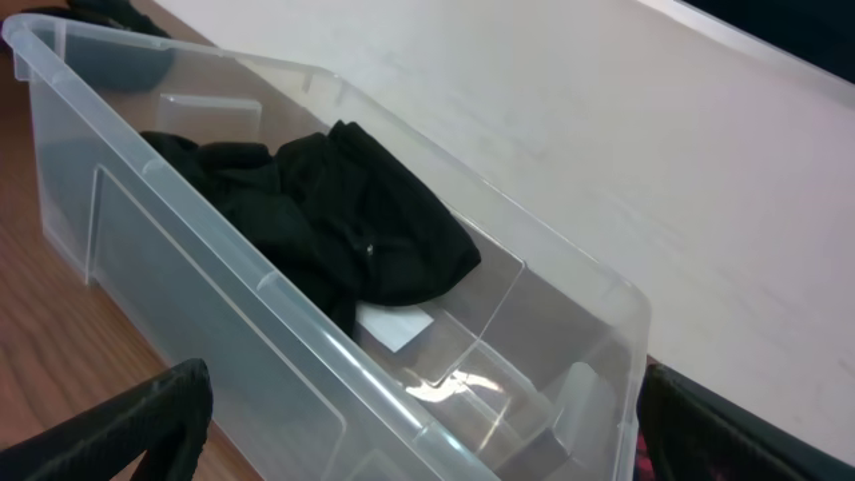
The lateral correction needed for the container at (x=269, y=286) is to the left.
Measured from the fingertips, the black garment at (x=335, y=227) is 9.4 inches away.
The forward offset of the container at (x=269, y=286) from the gripper's fingertips along the gripper's pointing direction is 3.1 inches.
